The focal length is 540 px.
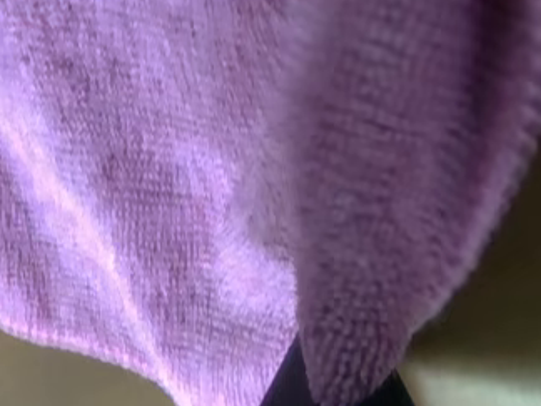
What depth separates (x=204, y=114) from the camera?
0.297 feet

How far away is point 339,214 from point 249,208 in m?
0.021

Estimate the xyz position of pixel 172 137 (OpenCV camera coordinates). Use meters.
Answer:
(-0.017, -0.012, 0.096)

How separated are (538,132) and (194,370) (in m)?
0.081

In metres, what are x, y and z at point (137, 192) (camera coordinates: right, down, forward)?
(-0.024, -0.002, 0.105)

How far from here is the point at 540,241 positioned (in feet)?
0.227

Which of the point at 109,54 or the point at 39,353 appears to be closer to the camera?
the point at 109,54

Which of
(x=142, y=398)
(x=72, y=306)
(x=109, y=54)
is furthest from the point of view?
(x=142, y=398)

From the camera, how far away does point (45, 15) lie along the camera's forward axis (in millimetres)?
98

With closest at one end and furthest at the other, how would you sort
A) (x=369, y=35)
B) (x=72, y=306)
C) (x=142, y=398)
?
(x=369, y=35) → (x=72, y=306) → (x=142, y=398)

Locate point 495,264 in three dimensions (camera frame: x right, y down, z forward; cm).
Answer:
(3.2, 0.9, 7.5)

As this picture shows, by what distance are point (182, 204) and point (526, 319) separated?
0.061m

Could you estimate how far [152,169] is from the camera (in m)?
0.102

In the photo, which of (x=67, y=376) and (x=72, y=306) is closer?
(x=72, y=306)

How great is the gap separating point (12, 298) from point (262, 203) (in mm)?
84

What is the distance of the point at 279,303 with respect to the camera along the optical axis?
0.317 ft

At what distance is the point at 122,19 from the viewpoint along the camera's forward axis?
3.56 inches

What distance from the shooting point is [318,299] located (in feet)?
0.270

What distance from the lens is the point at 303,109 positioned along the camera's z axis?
0.249ft

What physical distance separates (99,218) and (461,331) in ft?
0.233

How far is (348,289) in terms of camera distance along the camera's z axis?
8.0 cm

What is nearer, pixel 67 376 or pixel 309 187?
pixel 309 187
